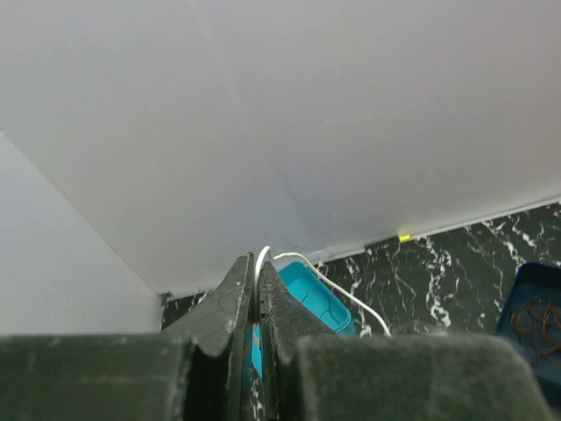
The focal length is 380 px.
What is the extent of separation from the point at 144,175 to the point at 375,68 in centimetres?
43.9

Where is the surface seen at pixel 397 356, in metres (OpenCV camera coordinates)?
(0.010, 0.012, 0.032)

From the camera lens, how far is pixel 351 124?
65.0 centimetres

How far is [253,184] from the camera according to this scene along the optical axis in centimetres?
72.0

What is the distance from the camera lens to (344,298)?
74.0 centimetres

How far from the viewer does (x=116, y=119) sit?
61.7cm

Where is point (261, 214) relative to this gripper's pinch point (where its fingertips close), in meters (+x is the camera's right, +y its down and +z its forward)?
(-0.029, -0.011, 0.620)

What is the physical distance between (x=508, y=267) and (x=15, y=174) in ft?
2.815

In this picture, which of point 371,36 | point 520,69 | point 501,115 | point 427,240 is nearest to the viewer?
point 371,36

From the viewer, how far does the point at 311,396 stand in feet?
0.104

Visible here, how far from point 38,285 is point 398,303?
0.617 m

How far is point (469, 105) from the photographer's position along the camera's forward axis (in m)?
0.637

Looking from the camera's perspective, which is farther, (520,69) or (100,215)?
(100,215)

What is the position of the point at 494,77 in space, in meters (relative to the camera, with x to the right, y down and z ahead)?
(0.336, -0.209, 0.609)

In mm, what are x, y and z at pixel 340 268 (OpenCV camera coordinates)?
(123, 121, 793)

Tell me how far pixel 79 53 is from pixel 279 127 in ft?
1.069

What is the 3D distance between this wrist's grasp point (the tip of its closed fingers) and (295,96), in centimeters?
50.7

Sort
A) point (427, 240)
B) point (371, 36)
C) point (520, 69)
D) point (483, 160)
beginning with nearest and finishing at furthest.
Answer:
point (371, 36) < point (520, 69) < point (483, 160) < point (427, 240)

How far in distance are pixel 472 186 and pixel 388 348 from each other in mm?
799

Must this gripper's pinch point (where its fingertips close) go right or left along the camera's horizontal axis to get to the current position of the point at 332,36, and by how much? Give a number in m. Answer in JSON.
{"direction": "right", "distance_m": 0.085}

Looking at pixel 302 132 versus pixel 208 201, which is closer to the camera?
pixel 302 132

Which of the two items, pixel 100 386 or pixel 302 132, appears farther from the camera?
pixel 302 132

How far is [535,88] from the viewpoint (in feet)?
2.047

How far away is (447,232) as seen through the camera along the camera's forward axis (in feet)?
2.529

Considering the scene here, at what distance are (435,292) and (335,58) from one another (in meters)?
0.437

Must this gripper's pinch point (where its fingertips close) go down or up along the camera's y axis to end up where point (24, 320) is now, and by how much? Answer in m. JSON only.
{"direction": "down", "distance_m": 0.148}

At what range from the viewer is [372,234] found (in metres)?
0.815
